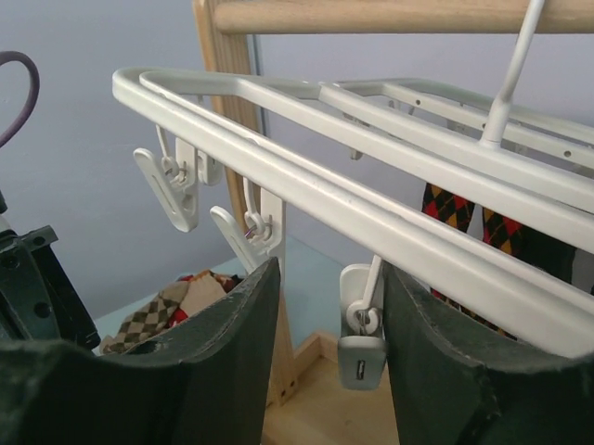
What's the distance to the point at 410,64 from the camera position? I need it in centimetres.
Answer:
66.3 centimetres.
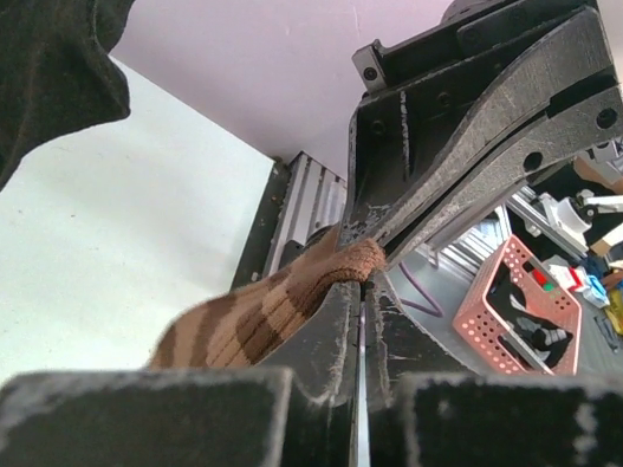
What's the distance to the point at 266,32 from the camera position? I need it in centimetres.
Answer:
74.5 centimetres.
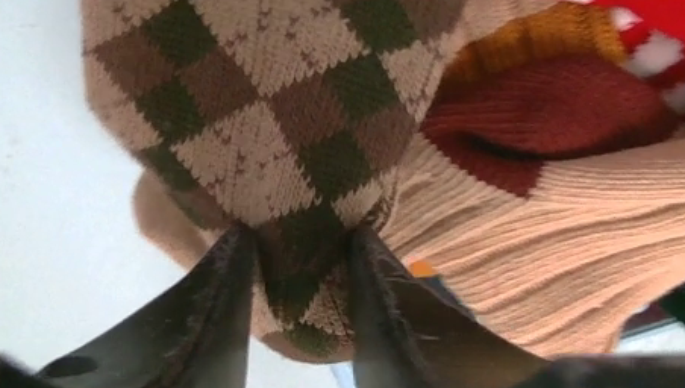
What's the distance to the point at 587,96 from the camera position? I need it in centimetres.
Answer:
13.1 centimetres.
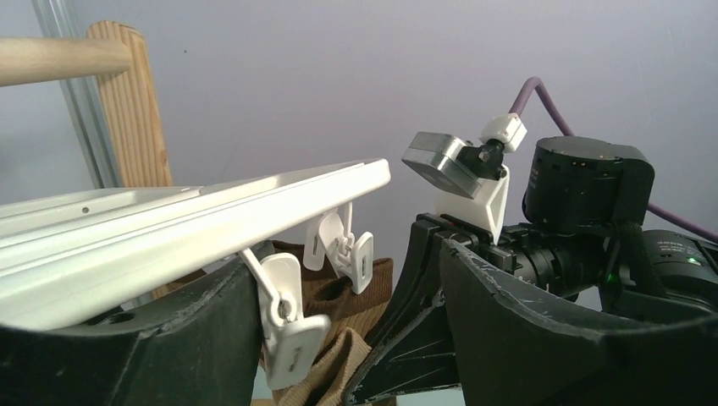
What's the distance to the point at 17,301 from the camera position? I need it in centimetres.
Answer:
7.7 centimetres.
